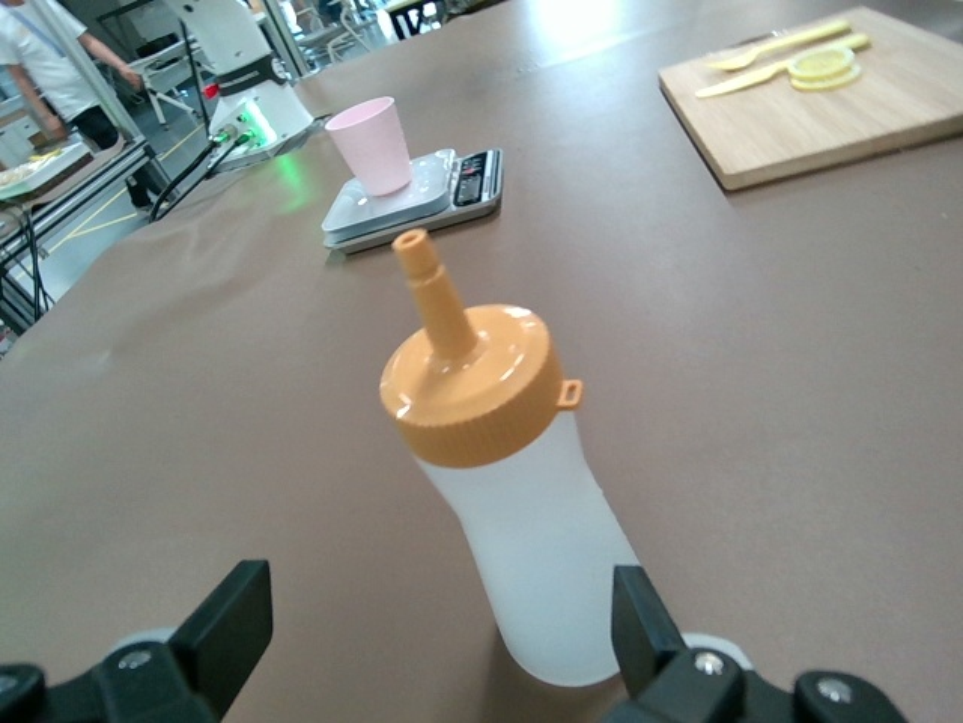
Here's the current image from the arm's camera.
(1) The bottle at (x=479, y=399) is fixed in place. Closer to the camera or farther from it: which way does the small kitchen scale at (x=453, y=189) have to go to reach it?
A. farther B. closer
Solution: B
(2) If the gripper fingers can only open to 30 mm, is the pink cup narrow enough to fit between them?
A. No B. Yes
Solution: A
(3) From the camera's point of view, does the pink cup need to move closer or farther to get to the bottle?
A. farther B. closer
Solution: B
(4) Direction in the image for moving the bottle to the pink cup? Select up or down.
A. up B. down
Solution: A
(5) Which direction in the image, down or up, should the small kitchen scale at (x=453, y=189) be moved toward the bottle?
A. up B. down
Solution: B
